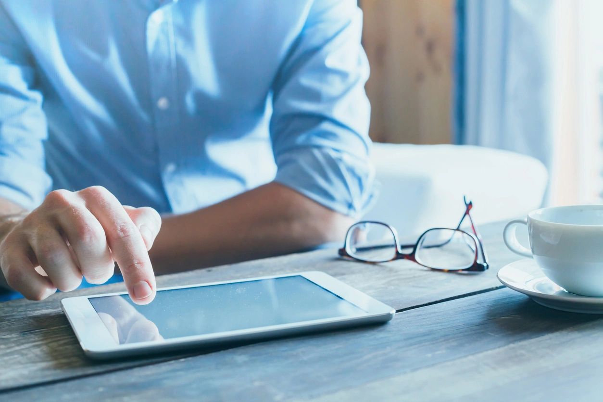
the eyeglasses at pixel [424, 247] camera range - 80cm
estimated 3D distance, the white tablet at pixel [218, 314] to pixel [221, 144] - 43cm
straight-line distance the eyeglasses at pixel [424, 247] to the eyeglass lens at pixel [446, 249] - 2cm
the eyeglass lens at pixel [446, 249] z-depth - 79cm
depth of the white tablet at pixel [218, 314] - 61cm
